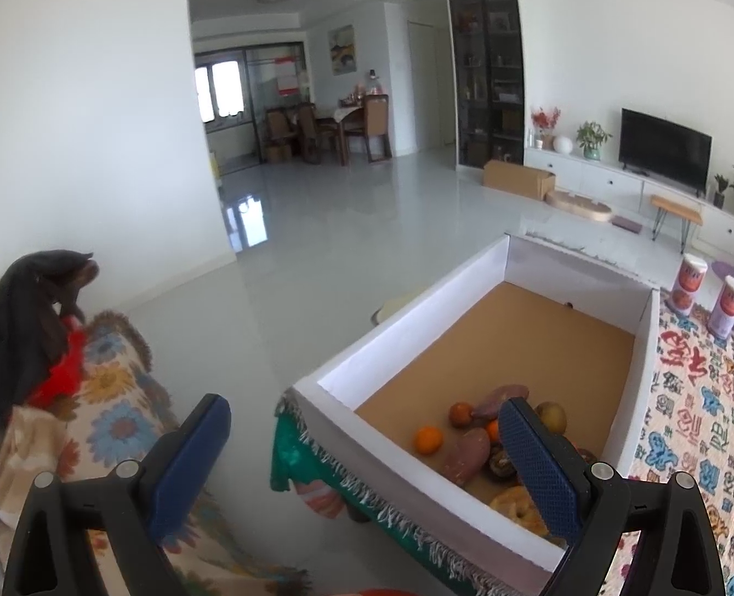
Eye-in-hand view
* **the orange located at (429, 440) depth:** 0.34 meters.
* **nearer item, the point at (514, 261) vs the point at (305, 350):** The point at (514, 261).
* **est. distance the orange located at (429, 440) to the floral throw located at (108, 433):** 0.56 meters.
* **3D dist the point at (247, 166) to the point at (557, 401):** 5.43 meters.
